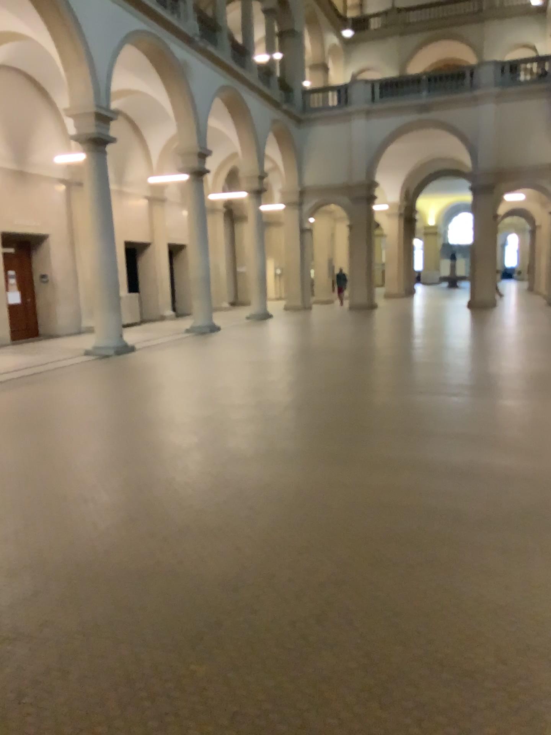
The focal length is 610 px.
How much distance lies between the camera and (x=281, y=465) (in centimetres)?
473

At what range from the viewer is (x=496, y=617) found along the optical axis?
265 cm

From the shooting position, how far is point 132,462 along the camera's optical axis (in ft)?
15.9

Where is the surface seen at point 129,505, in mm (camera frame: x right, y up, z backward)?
(-968, -972, -4039)

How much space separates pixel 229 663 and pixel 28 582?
1.27 m

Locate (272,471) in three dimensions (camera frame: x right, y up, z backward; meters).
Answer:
(-0.01, -0.85, -4.62)

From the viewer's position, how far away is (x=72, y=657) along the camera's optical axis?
2465mm

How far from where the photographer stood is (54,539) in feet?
11.7

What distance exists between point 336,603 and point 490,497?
5.46 ft

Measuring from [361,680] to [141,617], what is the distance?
1.04 m

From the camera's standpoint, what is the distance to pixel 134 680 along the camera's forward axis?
2324 mm

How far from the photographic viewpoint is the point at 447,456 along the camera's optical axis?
15.8 feet

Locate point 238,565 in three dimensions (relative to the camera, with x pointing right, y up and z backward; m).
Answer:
(-0.19, -1.08, -3.18)

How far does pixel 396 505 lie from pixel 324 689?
1807mm

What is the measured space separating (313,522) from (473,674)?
1515 millimetres

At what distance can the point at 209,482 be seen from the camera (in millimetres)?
4406

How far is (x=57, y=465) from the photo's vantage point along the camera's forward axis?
4824 mm
